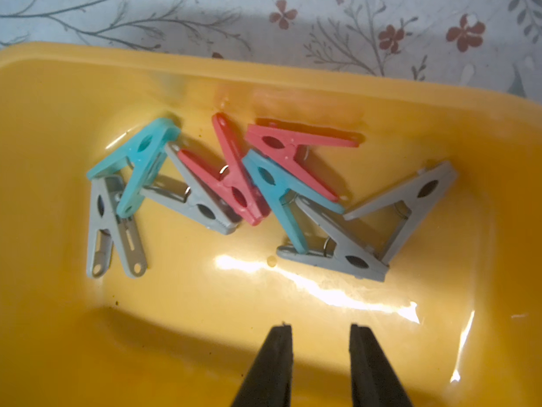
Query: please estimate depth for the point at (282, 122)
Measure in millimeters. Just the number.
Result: 148
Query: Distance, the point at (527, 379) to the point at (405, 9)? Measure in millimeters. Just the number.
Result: 164
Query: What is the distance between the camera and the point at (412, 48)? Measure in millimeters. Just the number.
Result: 133
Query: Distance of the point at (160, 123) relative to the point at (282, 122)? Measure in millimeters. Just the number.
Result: 66
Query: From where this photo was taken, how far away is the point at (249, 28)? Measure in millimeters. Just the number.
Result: 157
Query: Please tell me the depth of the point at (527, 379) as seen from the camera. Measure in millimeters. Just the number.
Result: 109
